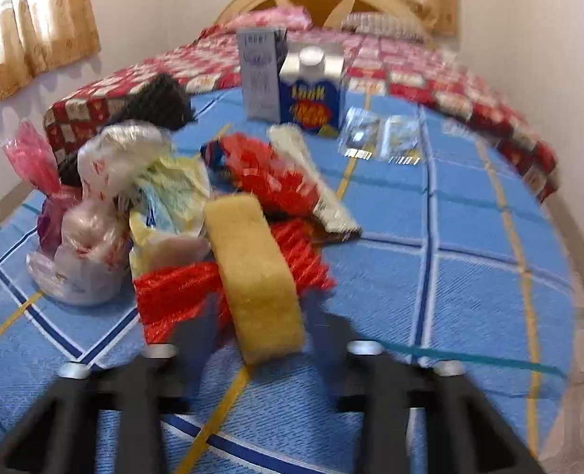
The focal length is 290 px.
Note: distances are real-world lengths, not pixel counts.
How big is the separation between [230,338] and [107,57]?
8.395 feet

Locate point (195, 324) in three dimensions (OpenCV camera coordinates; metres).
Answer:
(-0.032, 0.030, 0.092)

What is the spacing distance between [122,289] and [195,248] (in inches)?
2.55

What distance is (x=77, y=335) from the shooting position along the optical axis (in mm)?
133

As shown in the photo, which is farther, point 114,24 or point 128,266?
point 114,24

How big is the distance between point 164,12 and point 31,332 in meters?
3.193

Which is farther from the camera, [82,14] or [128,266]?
[82,14]

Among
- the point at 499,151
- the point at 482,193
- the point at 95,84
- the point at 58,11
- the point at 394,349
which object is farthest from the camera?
the point at 58,11

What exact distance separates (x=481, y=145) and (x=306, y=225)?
11.38 inches

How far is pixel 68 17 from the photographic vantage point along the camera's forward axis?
1.092 m

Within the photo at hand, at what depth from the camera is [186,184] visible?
170 millimetres

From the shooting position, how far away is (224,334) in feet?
0.478

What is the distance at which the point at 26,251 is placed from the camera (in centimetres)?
17.5

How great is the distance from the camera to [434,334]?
14.3 centimetres

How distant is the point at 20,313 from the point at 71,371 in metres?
0.151

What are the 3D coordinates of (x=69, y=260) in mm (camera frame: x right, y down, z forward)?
(-131, 16, 136)

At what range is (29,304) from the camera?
0.139 meters

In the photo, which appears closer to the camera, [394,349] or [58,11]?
[394,349]

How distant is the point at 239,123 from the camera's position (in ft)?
1.156

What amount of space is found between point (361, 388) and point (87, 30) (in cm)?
243.9

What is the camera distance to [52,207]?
0.154 m

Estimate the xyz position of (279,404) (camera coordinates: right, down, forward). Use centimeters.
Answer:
(-0.4, 7.7, 11.9)

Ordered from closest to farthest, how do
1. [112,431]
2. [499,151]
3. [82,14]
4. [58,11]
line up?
[112,431] < [499,151] < [58,11] < [82,14]
